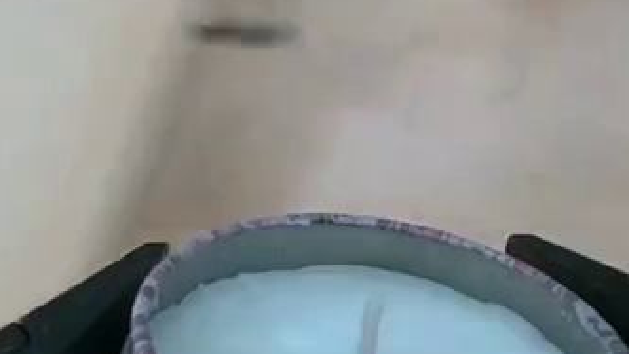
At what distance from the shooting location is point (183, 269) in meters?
0.088

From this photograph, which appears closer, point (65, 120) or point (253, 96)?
point (65, 120)

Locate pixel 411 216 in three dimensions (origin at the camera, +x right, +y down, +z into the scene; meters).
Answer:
(0.051, 0.021, 0.335)

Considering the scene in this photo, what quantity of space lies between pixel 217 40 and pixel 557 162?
0.212 meters

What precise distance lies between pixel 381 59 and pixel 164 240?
167 millimetres

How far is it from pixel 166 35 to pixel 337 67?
17.9cm

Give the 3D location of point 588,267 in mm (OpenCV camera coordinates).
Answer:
(40, 13, 93)

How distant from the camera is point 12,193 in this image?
182 mm

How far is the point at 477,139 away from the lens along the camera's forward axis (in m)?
0.354

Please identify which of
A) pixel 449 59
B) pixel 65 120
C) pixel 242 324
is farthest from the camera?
pixel 449 59

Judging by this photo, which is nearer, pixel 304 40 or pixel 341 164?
pixel 341 164

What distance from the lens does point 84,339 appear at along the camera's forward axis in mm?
71

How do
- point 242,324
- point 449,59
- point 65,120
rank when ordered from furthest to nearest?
point 449,59 > point 65,120 > point 242,324

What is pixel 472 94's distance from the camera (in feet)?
1.199

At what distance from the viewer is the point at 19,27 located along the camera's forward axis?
20.6 centimetres

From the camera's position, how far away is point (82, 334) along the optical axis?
0.071 metres

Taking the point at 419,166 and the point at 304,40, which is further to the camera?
the point at 304,40

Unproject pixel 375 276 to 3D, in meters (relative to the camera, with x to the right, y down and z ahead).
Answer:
(0.009, 0.015, 0.098)

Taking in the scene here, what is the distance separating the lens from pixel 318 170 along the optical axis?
346 mm

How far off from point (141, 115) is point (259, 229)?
4.50 inches

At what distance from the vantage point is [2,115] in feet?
0.633

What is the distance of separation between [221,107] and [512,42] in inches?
7.13

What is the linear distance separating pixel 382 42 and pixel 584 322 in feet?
1.020
